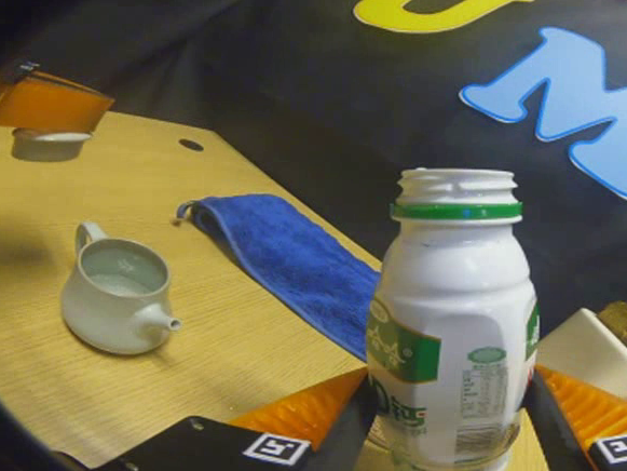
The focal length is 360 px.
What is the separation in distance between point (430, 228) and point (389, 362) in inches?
1.95

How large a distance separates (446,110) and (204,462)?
598 mm

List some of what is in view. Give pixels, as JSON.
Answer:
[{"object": "white water bottle", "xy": [452, 338]}, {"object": "white teapot", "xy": [117, 294]}]

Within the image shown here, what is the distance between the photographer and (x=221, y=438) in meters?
0.080

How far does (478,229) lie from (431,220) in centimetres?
1.4

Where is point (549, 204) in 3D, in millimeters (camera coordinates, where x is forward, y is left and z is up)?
(441, -343, 62)

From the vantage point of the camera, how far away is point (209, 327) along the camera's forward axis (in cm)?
25.0

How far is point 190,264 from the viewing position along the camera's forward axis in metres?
0.317

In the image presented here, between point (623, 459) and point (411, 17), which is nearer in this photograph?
point (623, 459)

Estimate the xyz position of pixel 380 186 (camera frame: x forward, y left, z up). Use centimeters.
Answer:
(60.2, -11.2, 9.8)

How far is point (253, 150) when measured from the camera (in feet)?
2.554

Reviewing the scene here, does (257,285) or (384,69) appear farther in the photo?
(384,69)

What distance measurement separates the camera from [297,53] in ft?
2.327

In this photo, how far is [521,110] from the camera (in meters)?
0.459

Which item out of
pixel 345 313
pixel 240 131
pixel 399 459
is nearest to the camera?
pixel 399 459

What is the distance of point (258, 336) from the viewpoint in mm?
266

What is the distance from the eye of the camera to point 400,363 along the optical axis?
0.326 ft

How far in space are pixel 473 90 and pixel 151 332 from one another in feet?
1.877
